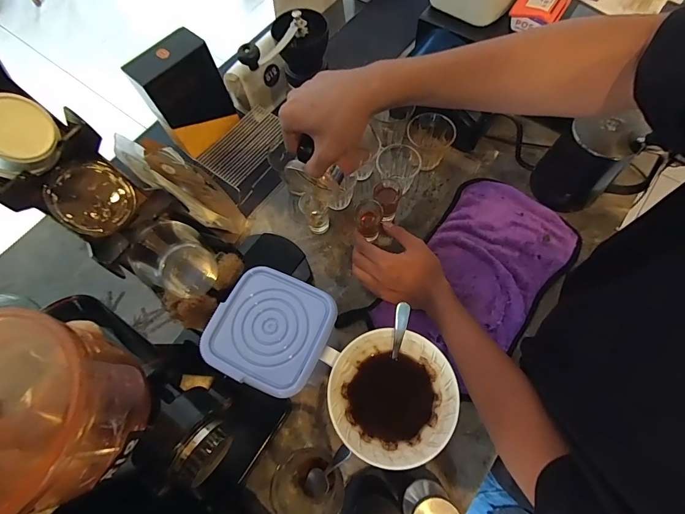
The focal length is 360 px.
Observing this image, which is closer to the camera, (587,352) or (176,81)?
(587,352)

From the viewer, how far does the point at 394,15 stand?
0.830m

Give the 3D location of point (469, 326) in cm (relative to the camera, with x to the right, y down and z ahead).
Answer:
(15.4, 8.4, 43.0)

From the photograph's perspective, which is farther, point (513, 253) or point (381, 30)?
point (381, 30)

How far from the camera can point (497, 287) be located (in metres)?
0.521

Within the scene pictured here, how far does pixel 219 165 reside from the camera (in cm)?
59.2

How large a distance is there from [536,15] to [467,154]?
21.8 cm

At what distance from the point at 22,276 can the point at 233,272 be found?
423 mm

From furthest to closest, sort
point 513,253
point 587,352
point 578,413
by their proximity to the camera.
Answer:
point 513,253 > point 587,352 > point 578,413

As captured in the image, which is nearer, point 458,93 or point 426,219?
point 458,93

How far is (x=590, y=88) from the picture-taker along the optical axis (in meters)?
0.312

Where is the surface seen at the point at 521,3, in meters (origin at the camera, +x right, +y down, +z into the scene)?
(0.275, -0.391, 0.548)

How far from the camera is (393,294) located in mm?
505

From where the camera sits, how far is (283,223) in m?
0.595

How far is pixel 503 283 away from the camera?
0.522 meters

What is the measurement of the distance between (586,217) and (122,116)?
231.8 centimetres

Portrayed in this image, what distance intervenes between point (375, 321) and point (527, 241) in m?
0.265

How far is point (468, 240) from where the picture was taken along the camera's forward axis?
55.4cm

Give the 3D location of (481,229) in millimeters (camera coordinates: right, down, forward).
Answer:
(219, -43, 560)

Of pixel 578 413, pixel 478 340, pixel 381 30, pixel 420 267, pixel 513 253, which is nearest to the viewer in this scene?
pixel 578 413

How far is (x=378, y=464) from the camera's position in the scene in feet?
0.959

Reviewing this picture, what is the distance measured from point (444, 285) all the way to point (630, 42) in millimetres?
300

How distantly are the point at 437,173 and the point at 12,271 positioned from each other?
72.5 cm
